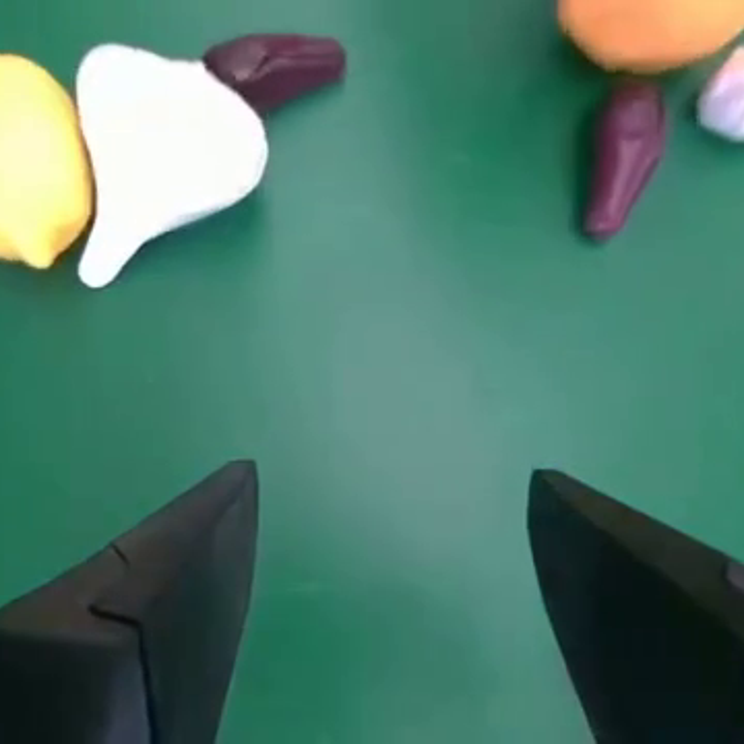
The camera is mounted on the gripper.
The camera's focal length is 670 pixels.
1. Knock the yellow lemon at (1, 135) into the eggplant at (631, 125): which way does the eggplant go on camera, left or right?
Right
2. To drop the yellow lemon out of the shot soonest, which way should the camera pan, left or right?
Right
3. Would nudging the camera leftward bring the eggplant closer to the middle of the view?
No
